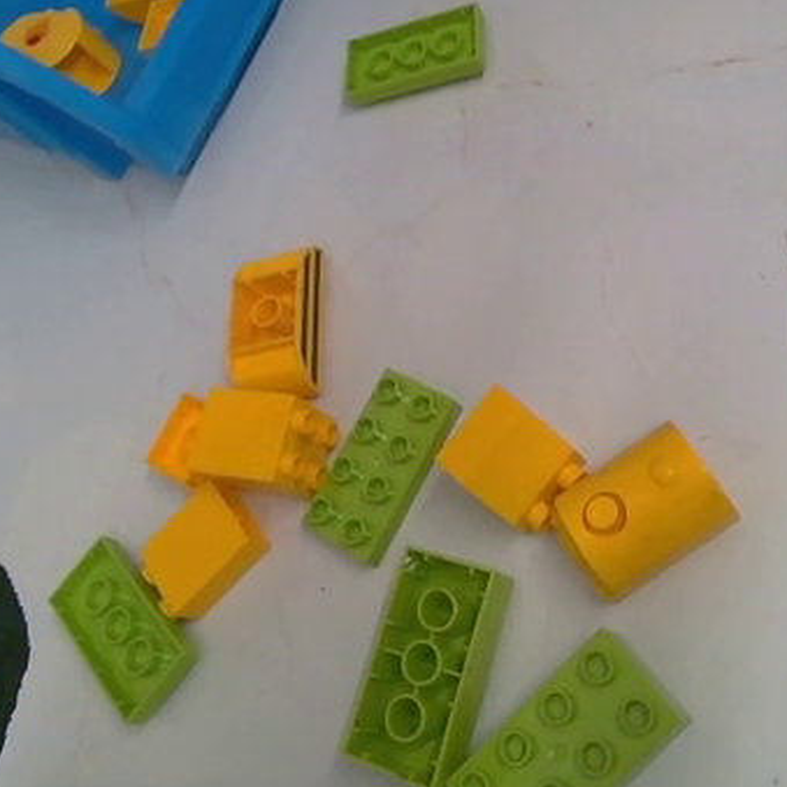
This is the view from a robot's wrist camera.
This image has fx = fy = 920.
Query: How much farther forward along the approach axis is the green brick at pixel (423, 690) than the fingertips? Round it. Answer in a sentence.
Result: Along the gripper's pointing direction, the green brick at pixel (423, 690) lies ahead of the fingertips by 0.12 metres.
